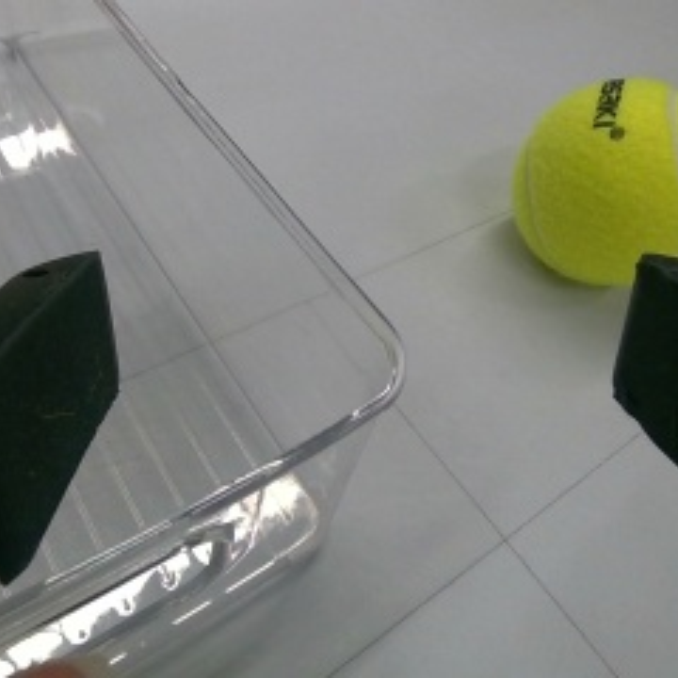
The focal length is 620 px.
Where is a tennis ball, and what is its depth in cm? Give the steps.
Position in the image: (625, 170)
Endpoints: (622, 80), (622, 283)
Size in the image = 283 - 80 = 203 px
Physical size ~ 6.1 cm
Depth = focal length * physical size / size in the image = 620 * 6.1 / 203 = 18.6 cm
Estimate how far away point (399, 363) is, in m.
0.18
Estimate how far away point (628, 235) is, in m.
0.18
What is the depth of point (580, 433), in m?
0.18
